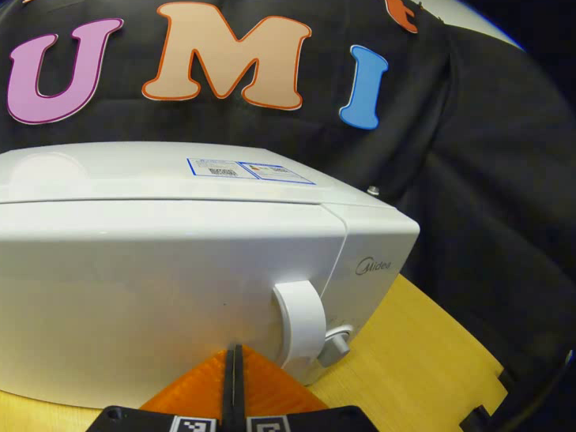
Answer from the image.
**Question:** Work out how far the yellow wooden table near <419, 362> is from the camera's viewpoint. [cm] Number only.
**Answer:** 31.3

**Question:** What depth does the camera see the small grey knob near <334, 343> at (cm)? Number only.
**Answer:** 15.4

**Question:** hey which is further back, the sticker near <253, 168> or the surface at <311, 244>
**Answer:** sticker near <253, 168>

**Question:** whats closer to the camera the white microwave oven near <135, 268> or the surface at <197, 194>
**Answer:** white microwave oven near <135, 268>

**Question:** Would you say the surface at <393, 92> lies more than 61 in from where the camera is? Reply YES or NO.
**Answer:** NO.

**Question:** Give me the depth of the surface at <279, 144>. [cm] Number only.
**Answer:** 55.8

